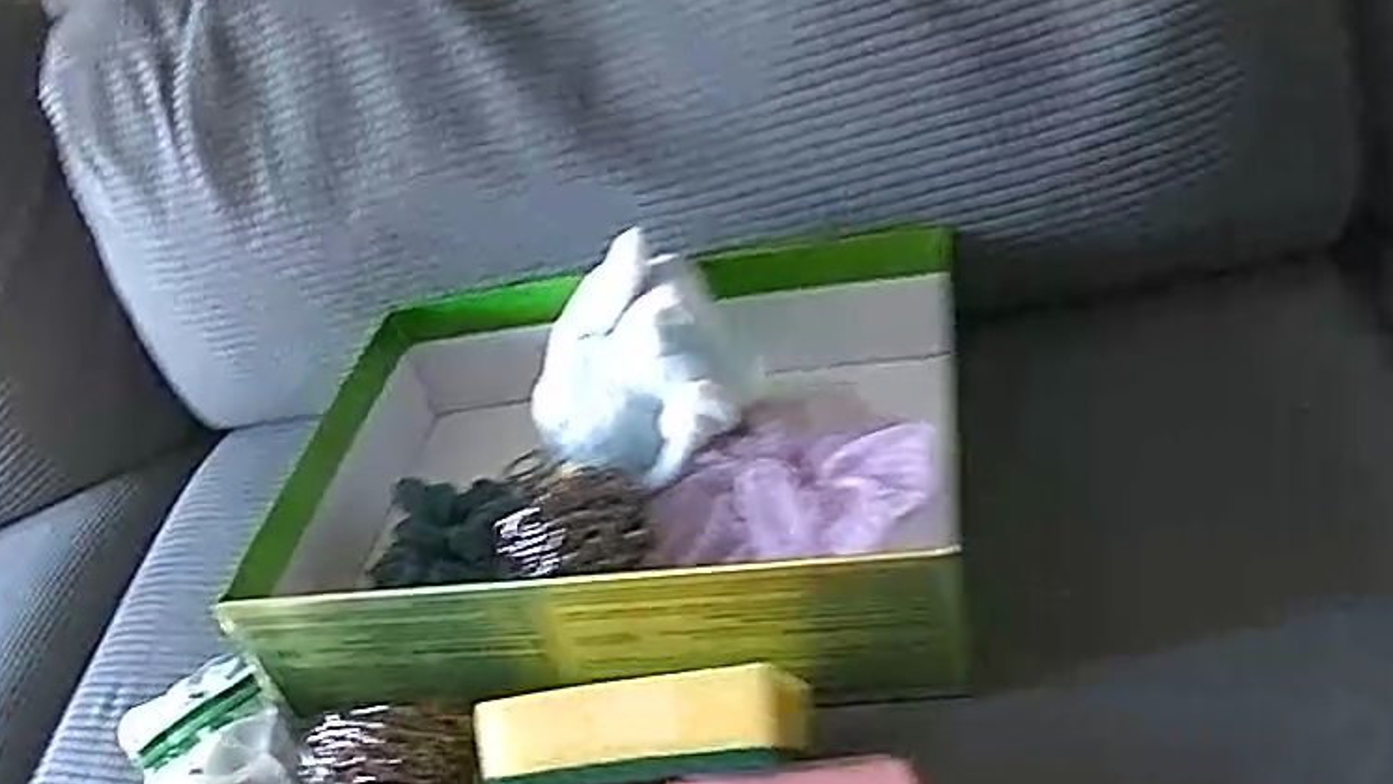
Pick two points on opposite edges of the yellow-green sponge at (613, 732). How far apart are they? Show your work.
Real span ≈ 10.3 cm
Endpoints: (479, 748), (809, 709)
Apparent span = √((809 − 479)² + (748 − 709)²) = 332 px
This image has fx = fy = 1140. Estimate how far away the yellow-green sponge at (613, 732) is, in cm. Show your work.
Depth = focal length × real span ÷ apparent span = 1140 × 10.3 ÷ 332 = 35.4 cm
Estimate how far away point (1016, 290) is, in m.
0.513
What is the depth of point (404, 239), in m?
0.520
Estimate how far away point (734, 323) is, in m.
0.529
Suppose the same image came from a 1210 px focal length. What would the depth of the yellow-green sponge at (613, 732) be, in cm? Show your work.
Depth = focal length × real span ÷ apparent span = 1210 × 10.3 ÷ 332 = 37.5 cm
